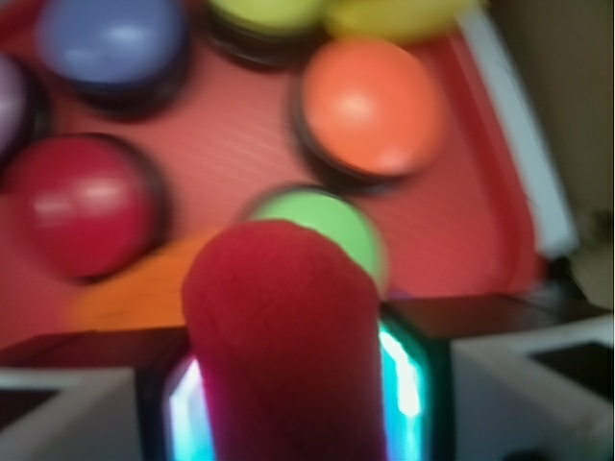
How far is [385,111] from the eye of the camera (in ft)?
0.522

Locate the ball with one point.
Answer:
[282,337]

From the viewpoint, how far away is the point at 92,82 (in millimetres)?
152

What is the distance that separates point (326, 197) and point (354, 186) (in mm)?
28

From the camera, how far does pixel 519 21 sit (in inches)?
7.49

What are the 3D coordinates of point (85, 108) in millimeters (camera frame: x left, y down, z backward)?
(120, -73, -175)

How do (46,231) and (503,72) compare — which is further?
(503,72)

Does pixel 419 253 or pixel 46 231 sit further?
pixel 419 253

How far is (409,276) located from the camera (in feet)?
0.639

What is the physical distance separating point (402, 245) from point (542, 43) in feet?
0.532

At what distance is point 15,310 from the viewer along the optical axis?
0.575 feet

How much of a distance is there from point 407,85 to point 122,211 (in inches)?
6.18

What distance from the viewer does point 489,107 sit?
0.612 ft

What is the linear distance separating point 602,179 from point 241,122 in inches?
9.16

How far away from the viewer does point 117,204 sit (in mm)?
150

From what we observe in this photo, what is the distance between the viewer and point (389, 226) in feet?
0.637

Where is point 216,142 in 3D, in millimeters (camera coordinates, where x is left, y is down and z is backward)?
(44, -54, -184)
